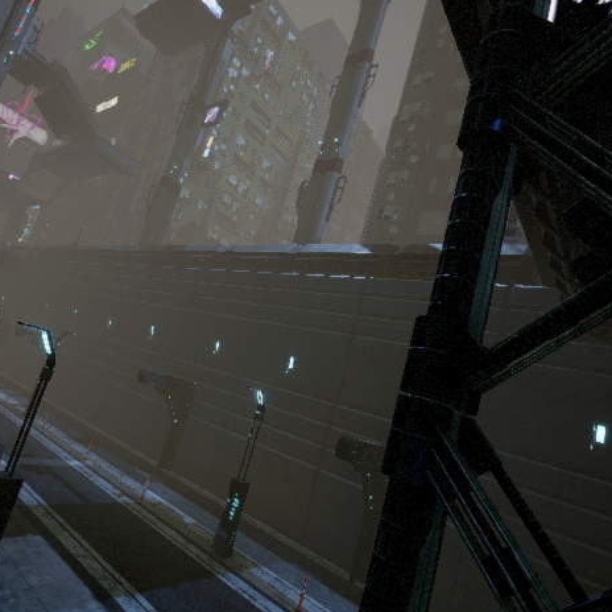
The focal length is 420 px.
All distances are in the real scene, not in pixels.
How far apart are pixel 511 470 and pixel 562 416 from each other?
242cm

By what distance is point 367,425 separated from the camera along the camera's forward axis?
1746 centimetres

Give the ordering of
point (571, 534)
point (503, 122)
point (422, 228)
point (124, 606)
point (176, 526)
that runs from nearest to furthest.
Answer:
1. point (503, 122)
2. point (124, 606)
3. point (571, 534)
4. point (176, 526)
5. point (422, 228)

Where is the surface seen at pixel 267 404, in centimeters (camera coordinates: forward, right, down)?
(2085, -200, 490)

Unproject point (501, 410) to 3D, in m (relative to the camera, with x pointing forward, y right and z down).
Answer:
(15.23, 6.80, 3.68)

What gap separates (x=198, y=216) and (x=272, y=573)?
49719 millimetres

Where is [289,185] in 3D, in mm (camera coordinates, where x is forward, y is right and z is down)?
(68848, -2904, -19562)

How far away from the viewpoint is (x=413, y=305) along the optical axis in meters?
18.1

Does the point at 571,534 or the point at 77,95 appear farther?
the point at 77,95

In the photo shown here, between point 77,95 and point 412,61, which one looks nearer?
point 412,61

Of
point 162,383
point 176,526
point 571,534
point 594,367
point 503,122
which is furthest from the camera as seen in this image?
point 162,383

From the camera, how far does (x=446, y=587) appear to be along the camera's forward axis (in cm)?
1433

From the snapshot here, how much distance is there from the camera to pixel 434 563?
3.58 metres

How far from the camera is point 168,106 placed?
2425 inches

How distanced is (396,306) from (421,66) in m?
26.4

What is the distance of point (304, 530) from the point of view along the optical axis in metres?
17.7

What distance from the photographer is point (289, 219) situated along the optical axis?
69934 millimetres

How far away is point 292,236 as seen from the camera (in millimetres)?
69847

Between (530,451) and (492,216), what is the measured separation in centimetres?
1319

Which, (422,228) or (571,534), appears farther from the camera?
(422,228)

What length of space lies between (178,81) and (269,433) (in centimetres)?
6085

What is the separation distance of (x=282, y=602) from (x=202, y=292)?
1796 cm

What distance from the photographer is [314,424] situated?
18.8 meters
